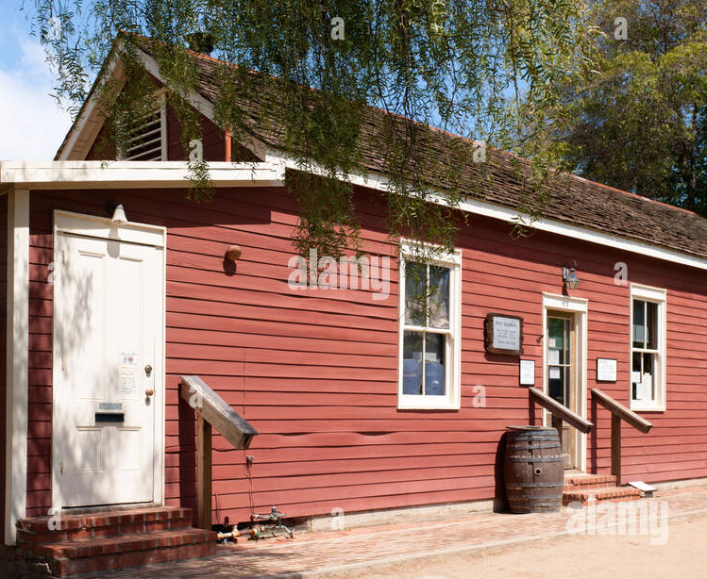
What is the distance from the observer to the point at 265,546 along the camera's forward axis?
8.24 metres

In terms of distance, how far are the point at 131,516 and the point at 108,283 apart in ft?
6.55

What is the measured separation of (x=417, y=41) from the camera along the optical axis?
5123 mm

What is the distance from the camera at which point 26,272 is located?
23.6 feet

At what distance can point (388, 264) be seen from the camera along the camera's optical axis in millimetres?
10179

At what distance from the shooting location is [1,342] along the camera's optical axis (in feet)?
24.1

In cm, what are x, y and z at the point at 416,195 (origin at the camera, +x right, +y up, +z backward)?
(41, 61, -580)

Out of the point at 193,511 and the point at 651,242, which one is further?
the point at 651,242

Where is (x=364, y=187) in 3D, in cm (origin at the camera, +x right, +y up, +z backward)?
(12, 108, -951)

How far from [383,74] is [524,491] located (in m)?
6.99

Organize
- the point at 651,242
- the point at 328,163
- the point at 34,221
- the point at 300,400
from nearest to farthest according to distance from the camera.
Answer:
the point at 328,163
the point at 34,221
the point at 300,400
the point at 651,242

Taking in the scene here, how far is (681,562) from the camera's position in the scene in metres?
8.21

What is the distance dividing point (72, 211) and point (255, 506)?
3.32m

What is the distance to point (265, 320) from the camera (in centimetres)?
894

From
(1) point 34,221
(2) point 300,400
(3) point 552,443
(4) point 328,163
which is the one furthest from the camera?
(3) point 552,443

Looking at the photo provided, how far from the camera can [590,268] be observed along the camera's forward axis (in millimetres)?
13069

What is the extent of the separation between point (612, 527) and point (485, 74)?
649cm

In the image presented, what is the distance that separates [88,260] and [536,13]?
14.4 ft

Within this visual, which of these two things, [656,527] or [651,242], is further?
[651,242]

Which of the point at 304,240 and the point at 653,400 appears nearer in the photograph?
the point at 304,240

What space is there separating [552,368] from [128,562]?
288 inches

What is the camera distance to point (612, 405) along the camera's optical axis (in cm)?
1249

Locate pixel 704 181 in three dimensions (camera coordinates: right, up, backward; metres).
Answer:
(11.10, 3.40, -28.52)
